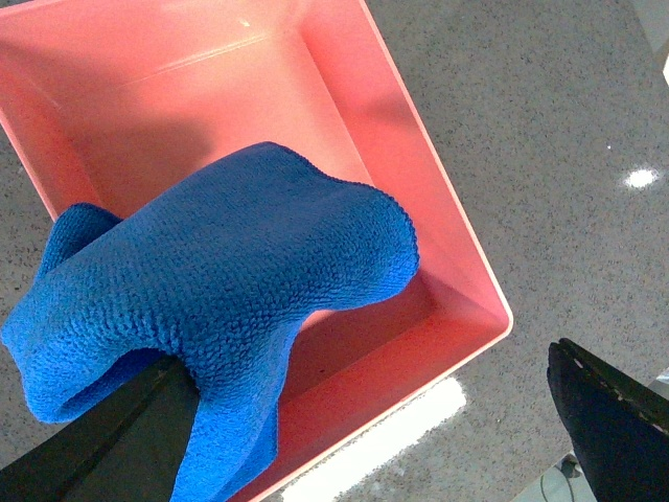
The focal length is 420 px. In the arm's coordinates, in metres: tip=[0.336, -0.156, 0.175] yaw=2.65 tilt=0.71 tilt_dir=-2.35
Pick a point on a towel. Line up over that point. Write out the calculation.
Towel: at (220, 303)
Going straight down, the gripper lands at: (267, 327)
Error right in the image ≈ -0.035 m
Error up in the image ≈ 0.011 m
Image right, in the arm's axes = (cos(yaw), sin(yaw)) = (cos(2.65), sin(2.65)) = (-0.882, 0.472)
Image up, in the arm's axes = (-sin(yaw), cos(yaw)) = (-0.472, -0.882)
Move = error right × image right + error up × image up = -0.035 × (-0.882, 0.472) + 0.011 × (-0.472, -0.882) = (0.026, -0.026) m
Target = tip + move = (0.336, -0.156) + (0.026, -0.026) = (0.362, -0.182) m
Length of the move = √(0.026² + (-0.026)²) = 0.037 m
Lined up before moving (within 0.02 m)? 0.037 ≥ 0.02, so no
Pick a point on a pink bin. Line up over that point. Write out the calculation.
Pink bin: at (418, 200)
Going straight down, the gripper lands at: (267, 327)
Error right in the image ≈ 0.109 m
Error up in the image ≈ 0.102 m
Image right, in the arm's axes = (cos(yaw), sin(yaw)) = (cos(2.65), sin(2.65)) = (-0.882, 0.472)
Image up, in the arm's axes = (-sin(yaw), cos(yaw)) = (-0.472, -0.882)
Move = error right × image right + error up × image up = 0.109 × (-0.882, 0.472) + 0.102 × (-0.472, -0.882) = (-0.144, -0.039) m
Target = tip + move = (0.336, -0.156) + (-0.144, -0.039) = (0.192, -0.195) m
Length of the move = √((-0.144)² + (-0.039)²) = 0.149 m
Lined up before moving (within 0.02 m)? 0.149 ≥ 0.02, so no
